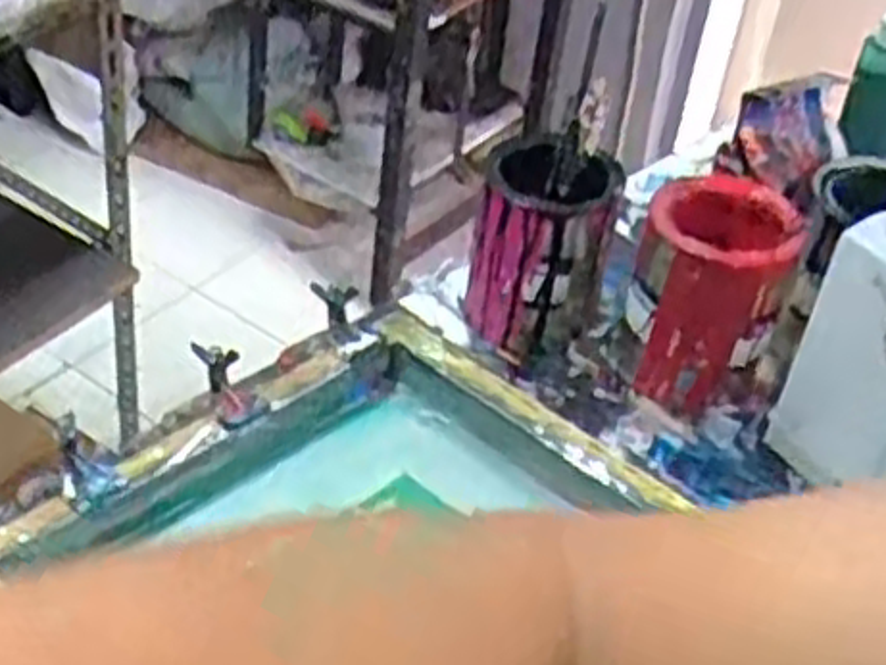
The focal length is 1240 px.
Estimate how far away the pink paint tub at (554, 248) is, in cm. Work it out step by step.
Edge pixels: (561, 136), (513, 364)
Physical size ≈ 18.5 cm
Apparent size = √((561 − 513)² + (364 − 136)²) = 233 px
Depth = focal length × physical size ÷ apparent size = 1240 × 18.5 ÷ 233 = 98.5 cm
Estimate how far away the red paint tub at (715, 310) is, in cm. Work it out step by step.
Edge pixels: (749, 178), (670, 413)
Physical size ≈ 18.7 cm
Apparent size = √((749 − 670)² + (413 − 178)²) = 248 px
Depth = focal length × physical size ÷ apparent size = 1240 × 18.7 ÷ 248 = 93.5 cm
